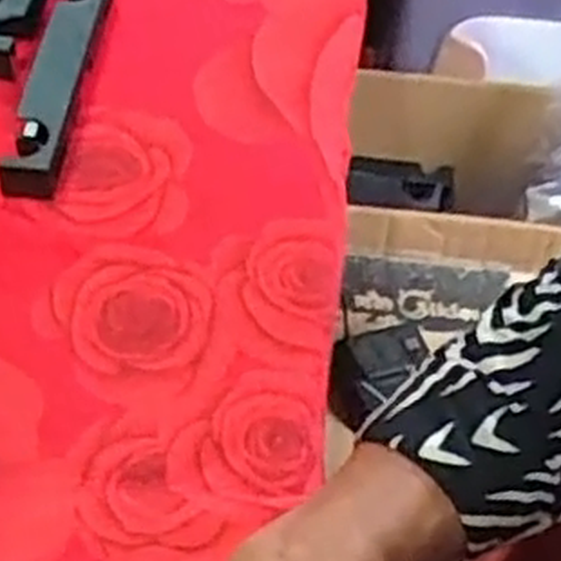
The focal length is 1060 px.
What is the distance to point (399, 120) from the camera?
1.183 metres

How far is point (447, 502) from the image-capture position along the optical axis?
377 millimetres

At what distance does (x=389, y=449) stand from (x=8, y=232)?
0.284 metres

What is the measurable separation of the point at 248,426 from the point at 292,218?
14.6 centimetres

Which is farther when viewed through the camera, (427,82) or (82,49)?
(427,82)

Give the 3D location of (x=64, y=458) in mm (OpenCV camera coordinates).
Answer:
(-100, 83, 482)

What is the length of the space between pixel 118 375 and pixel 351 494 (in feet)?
0.583

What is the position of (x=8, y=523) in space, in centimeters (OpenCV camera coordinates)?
(-11.7, 10.5, 44.3)

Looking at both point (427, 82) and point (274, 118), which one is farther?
point (427, 82)

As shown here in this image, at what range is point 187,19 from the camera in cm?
71.5

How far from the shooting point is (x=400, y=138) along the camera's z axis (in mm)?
1191

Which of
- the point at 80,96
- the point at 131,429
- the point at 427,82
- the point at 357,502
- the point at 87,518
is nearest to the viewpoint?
the point at 357,502

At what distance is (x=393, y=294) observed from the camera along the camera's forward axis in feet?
3.234

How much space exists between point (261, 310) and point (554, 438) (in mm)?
194

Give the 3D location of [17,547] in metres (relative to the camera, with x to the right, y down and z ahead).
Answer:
(-0.111, 0.113, 0.435)

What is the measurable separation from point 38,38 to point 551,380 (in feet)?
1.411

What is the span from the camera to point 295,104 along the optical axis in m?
0.677

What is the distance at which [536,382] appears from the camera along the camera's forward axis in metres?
0.398

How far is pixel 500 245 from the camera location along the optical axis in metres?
1.039

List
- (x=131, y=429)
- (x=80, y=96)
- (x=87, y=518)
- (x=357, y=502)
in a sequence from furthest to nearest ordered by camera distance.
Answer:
(x=80, y=96) > (x=131, y=429) > (x=87, y=518) > (x=357, y=502)

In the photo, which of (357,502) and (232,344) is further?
(232,344)

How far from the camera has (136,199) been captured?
1.972 ft

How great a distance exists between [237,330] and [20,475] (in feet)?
0.451
